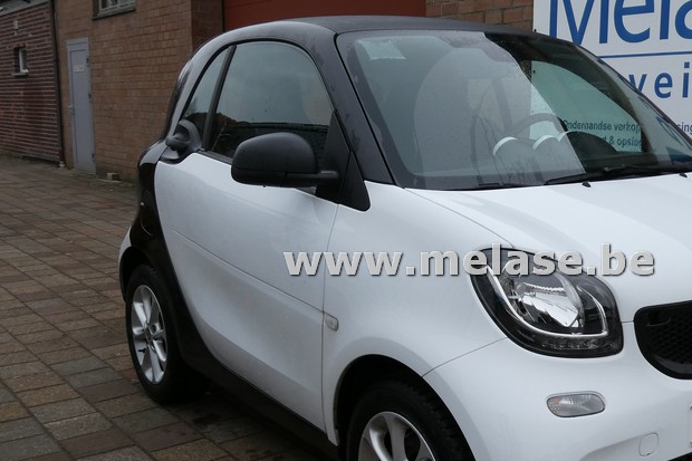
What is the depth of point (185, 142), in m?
3.073
